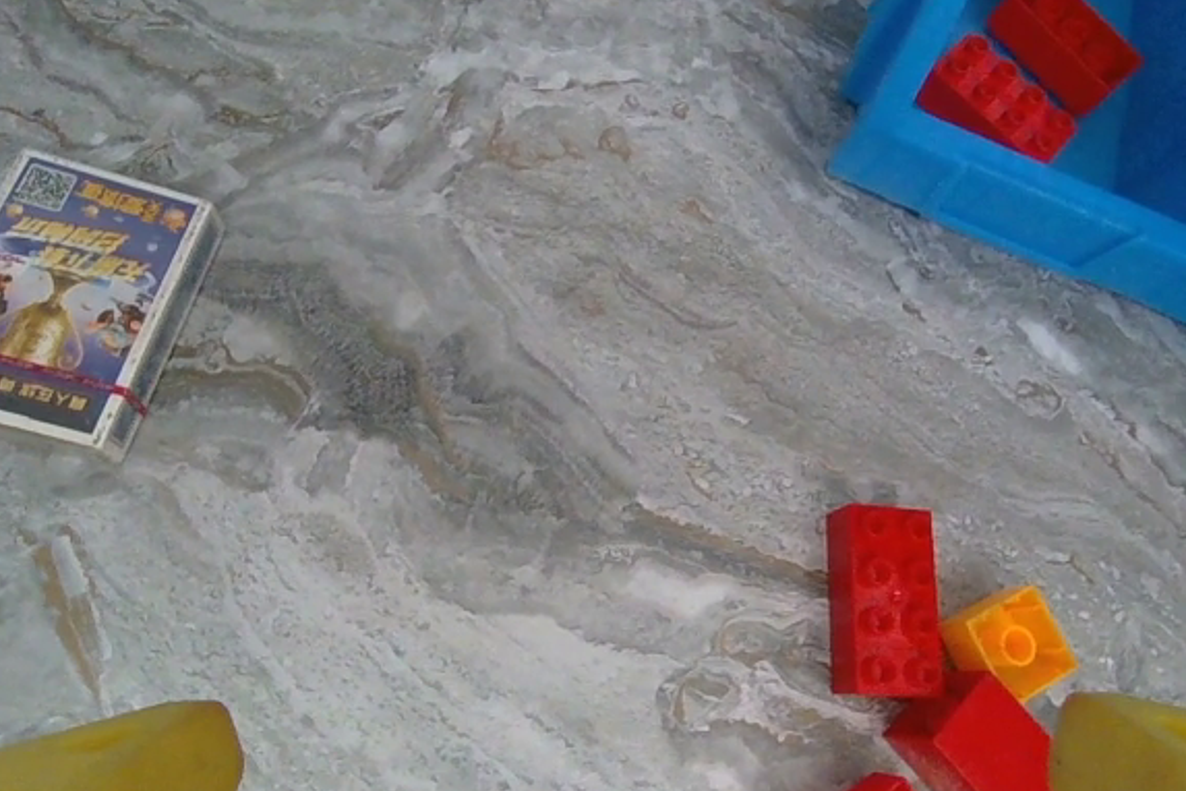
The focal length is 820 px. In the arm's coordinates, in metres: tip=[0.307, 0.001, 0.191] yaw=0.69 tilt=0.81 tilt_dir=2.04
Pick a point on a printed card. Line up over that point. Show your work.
Printed card: pixel (71, 297)
Where the gripper would land: (519, 732)
Gap right in the picture ≈ -0.144 m
Gap up in the picture ≈ 0.125 m
Picture right, in the arm's axes = (cos(yaw), sin(yaw)) = (cos(0.69), sin(0.69)) = (0.771, 0.637)
Picture up, in the arm's axes = (-sin(yaw), cos(yaw)) = (-0.637, 0.771)
Move = gap right × picture right + gap up × picture up = -0.144 × (0.771, 0.637) + 0.125 × (-0.637, 0.771) = (-0.191, 0.005) m
New position = tip + move = (0.307, 0.001) + (-0.191, 0.005) = (0.116, 0.006) m
Distance to move = √((-0.191)² + 0.005²) = 0.191 m
Already lined up (within 0.02 m)? 0.191 ≥ 0.02, so no
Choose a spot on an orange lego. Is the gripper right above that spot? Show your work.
Orange lego: pixel (1011, 640)
Where the gripper would land: (519, 732)
Gap right in the picture ≈ 0.168 m
Gap up in the picture ≈ 0.029 m
Picture right, in the arm's axes = (cos(yaw), sin(yaw)) = (cos(0.69), sin(0.69)) = (0.771, 0.637)
Picture up, in the arm's axes = (-sin(yaw), cos(yaw)) = (-0.637, 0.771)
Move = gap right × picture right + gap up × picture up = 0.168 × (0.771, 0.637) + 0.029 × (-0.637, 0.771) = (0.111, 0.129) m
New position = tip + move = (0.307, 0.001) + (0.111, 0.129) = (0.418, 0.130) m
Distance to move = √(0.111² + 0.129²) = 0.170 m
Lined up (within 0.02 m)? 0.170 ≥ 0.02, so no
